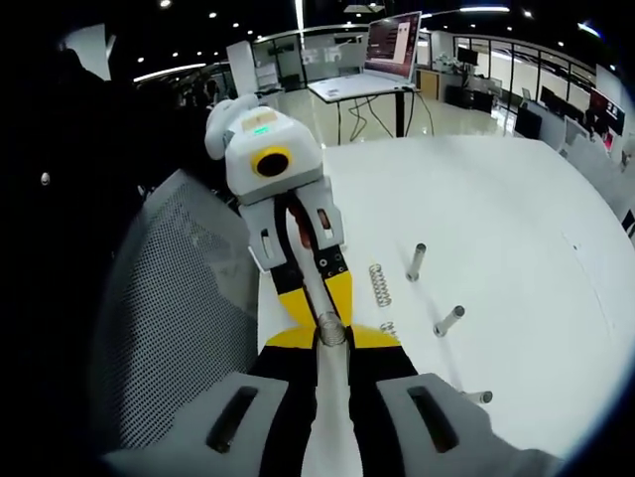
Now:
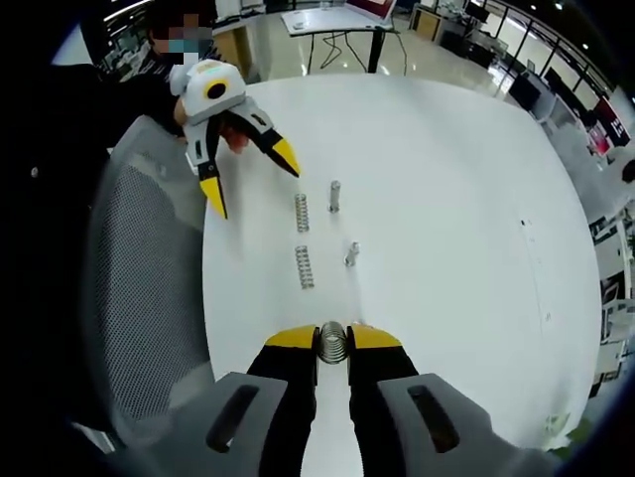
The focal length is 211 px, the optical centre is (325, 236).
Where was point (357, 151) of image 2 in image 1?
[418, 213]
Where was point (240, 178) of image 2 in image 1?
[297, 251]
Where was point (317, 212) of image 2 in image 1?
[396, 282]
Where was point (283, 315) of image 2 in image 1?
hidden
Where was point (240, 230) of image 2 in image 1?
hidden
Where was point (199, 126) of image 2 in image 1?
moved
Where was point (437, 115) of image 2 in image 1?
[473, 165]
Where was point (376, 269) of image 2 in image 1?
[468, 331]
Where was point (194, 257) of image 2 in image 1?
[244, 341]
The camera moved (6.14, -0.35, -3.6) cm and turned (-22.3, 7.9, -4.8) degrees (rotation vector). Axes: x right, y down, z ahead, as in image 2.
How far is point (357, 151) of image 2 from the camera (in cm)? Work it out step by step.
In image 1: (418, 213)
Lens distortion: too large to triangulate
Depth by eye: about 33.7 cm
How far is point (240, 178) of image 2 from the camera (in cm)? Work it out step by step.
In image 1: (297, 251)
Lens distortion: too large to triangulate
Depth by eye: about 32.0 cm
